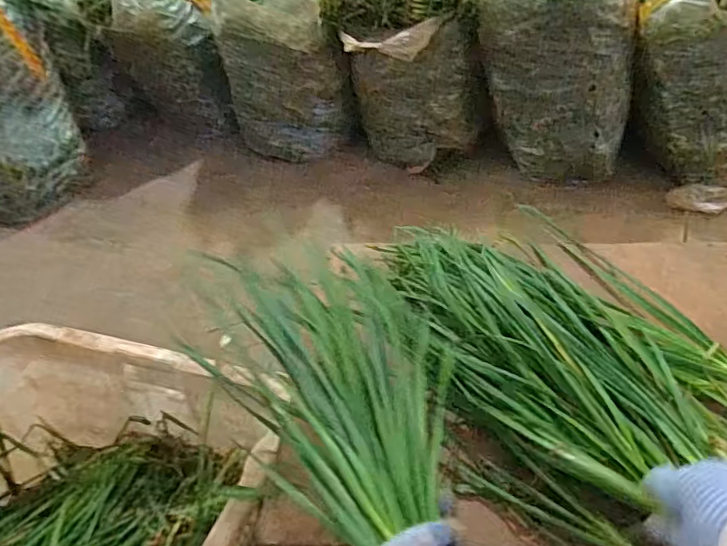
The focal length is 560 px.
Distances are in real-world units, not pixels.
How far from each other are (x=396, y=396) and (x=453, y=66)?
121.8cm

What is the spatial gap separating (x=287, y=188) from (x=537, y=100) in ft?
2.59

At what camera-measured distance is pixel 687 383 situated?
1.886 ft

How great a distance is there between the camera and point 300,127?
1.67m

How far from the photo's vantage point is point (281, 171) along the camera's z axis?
173.3cm

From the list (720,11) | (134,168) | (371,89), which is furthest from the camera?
(134,168)

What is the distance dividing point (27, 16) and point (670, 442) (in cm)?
175.8

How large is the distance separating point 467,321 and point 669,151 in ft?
3.54

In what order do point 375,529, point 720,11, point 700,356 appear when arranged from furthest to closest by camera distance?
1. point 720,11
2. point 700,356
3. point 375,529

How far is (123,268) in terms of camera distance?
150.4 cm

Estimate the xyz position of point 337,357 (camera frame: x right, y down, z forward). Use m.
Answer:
(-0.022, 0.076, 0.525)

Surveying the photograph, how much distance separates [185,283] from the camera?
4.875 feet

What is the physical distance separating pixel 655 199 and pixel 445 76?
2.204 feet

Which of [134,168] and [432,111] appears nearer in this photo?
[432,111]

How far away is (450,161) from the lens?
5.336 ft

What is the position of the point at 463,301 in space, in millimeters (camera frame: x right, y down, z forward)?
(125, 33, 676)

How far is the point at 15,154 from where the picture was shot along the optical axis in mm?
1592

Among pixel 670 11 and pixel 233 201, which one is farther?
pixel 233 201

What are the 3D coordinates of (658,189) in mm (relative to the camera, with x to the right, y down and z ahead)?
(809, -227, 1421)

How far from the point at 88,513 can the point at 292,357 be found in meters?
0.45

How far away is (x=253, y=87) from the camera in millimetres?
1625

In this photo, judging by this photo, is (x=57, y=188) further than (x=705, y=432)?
Yes

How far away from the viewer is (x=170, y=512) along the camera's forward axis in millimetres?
752
